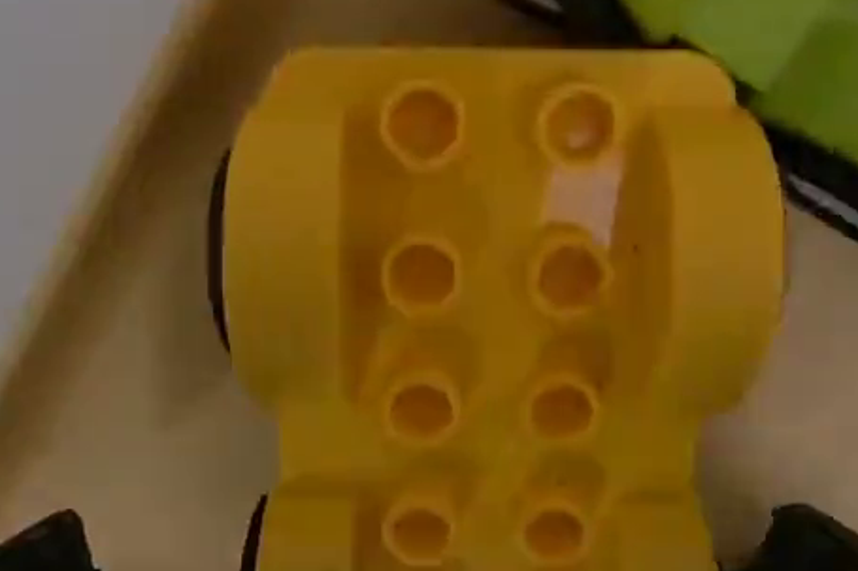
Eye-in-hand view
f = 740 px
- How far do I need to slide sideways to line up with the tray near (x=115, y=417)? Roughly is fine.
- Roughly 5 centimeters left.
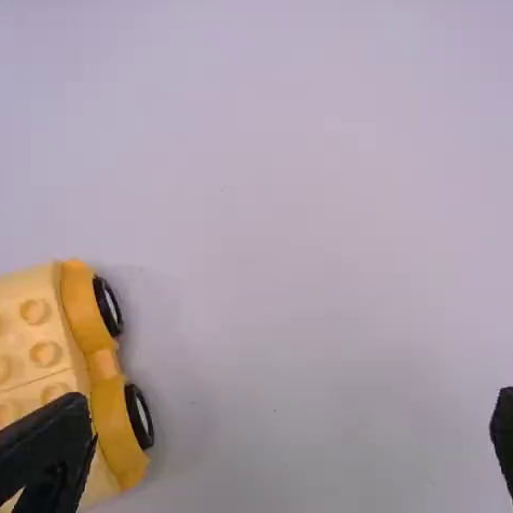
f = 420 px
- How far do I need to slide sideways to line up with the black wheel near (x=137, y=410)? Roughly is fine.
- Roughly 6 centimeters left.
